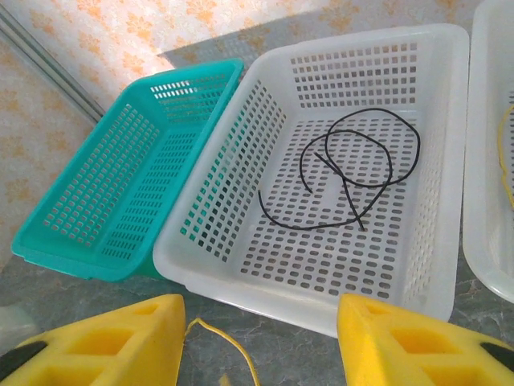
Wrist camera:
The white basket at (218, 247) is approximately 26.2 cm in width.
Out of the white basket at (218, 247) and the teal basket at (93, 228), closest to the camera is the white basket.
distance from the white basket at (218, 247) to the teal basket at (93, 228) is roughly 25.2 cm
